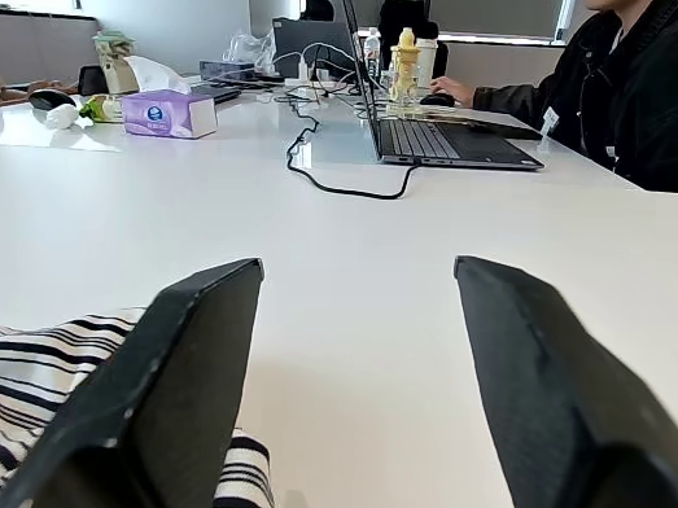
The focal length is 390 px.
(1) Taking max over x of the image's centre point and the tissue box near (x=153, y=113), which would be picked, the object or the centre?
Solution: The centre.
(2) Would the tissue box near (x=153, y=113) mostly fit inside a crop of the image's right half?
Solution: No.
